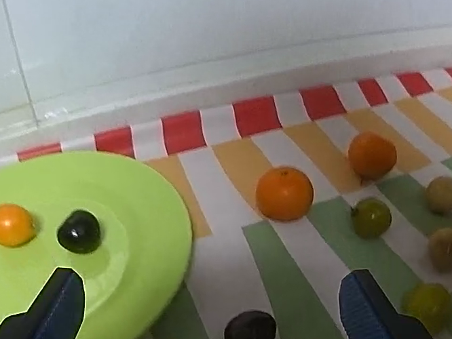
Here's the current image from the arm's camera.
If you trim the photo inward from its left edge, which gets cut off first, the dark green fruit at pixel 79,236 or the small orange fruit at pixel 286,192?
The dark green fruit.
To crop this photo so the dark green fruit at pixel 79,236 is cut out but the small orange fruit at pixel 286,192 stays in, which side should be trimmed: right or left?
Left.
